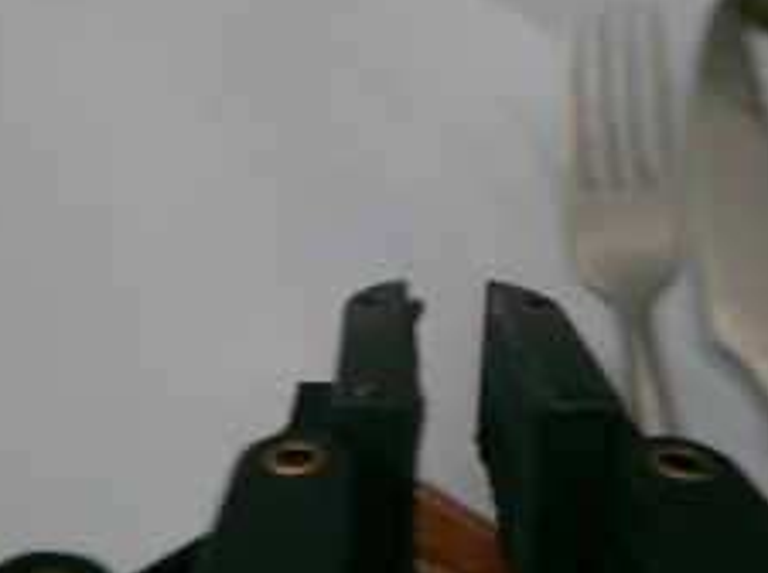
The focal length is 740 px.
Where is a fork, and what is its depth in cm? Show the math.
Pixel: (619, 165)
Edges: (571, 218), (677, 218)
Size in the image = 677 - 571 = 106 px
Actual size ≈ 2.2 cm
Distance from the camera = focal length · actual size / size in the image = 740 · 2.2 / 106 = 15.4 cm
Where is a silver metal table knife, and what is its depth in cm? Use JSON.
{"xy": [752, 267], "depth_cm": 14.8}
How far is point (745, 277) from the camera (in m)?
0.15
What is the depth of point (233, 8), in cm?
22.0
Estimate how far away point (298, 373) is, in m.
0.15
